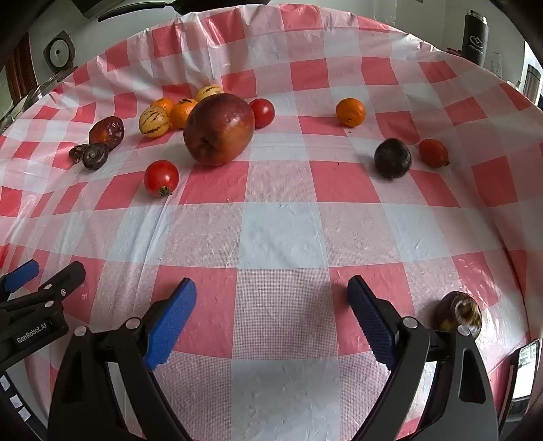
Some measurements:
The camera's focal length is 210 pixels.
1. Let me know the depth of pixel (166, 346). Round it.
7 cm
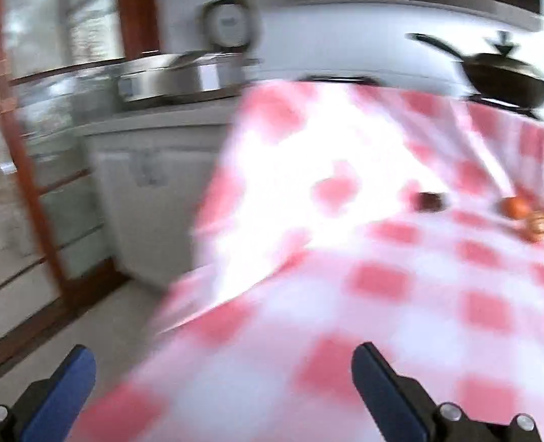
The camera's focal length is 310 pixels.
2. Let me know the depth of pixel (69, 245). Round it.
120 cm
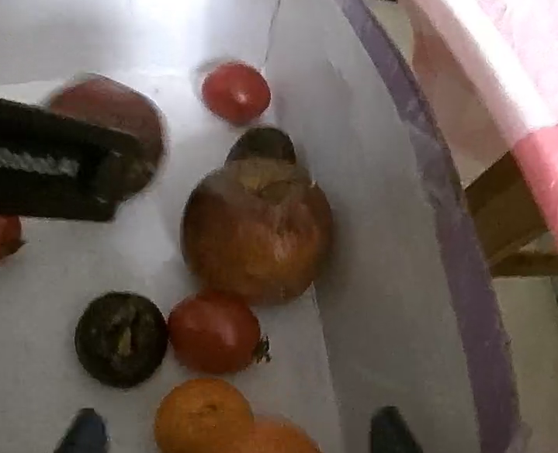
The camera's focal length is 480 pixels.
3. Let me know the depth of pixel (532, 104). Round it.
9 cm
